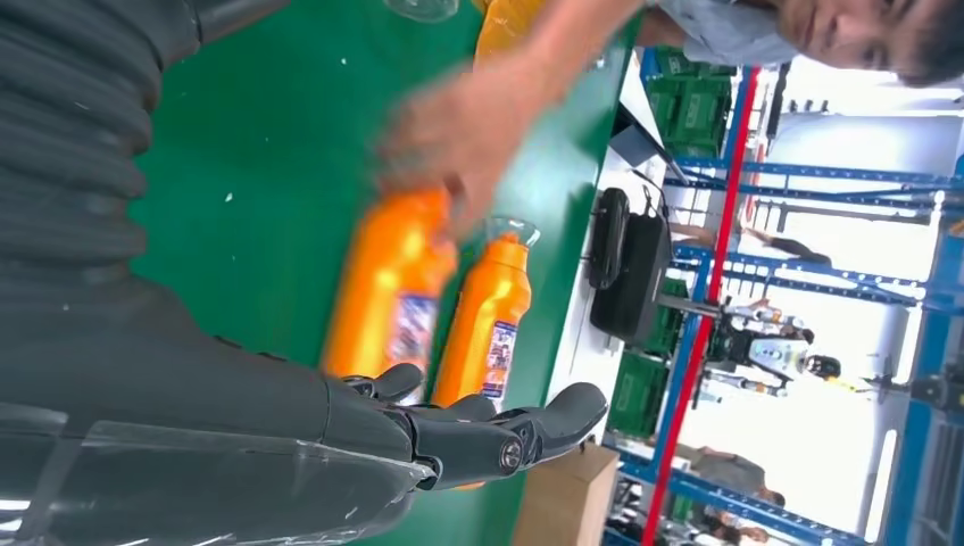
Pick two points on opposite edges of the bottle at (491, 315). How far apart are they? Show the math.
Physical span ≈ 6.8 cm
Edge pixels: (457, 306), (517, 323)
Span in the image = √((517 − 457)² + (323 − 306)²) = 62 px
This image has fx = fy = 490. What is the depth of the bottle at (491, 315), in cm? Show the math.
Distance from the camera = focal length × physical span / span in the image = 490 × 6.8 / 62 = 53.7 cm
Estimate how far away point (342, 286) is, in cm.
39.8
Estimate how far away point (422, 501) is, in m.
0.556
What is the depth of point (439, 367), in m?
0.536
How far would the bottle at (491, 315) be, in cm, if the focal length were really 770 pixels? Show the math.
Distance from the camera = focal length × physical span / span in the image = 770 × 6.8 / 62 = 84.5 cm
